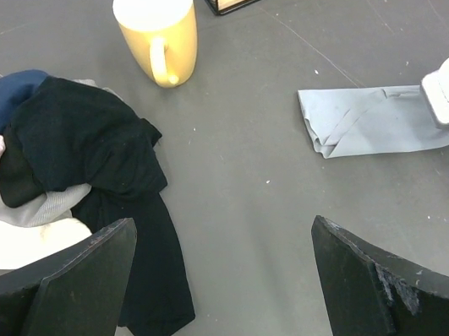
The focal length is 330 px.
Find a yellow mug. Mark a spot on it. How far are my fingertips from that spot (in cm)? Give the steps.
Where the fingertips would meet: at (222, 226), depth ≈ 14.9 cm
Yellow mug: at (154, 10), depth ≈ 32.6 cm
Forward = object depth - fingertip depth = 32.6 - 14.9 = 17.7 cm
Right of the fingertips ≈ -6.6 cm
Down from the fingertips ≈ -19.2 cm
Distance = √(forward² + right² + down²) = √(17.7² + (-6.6)² + (-19.2)²) = 26.9 cm
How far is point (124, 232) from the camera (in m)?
0.133
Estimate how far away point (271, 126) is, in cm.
38.6
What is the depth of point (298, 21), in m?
0.439
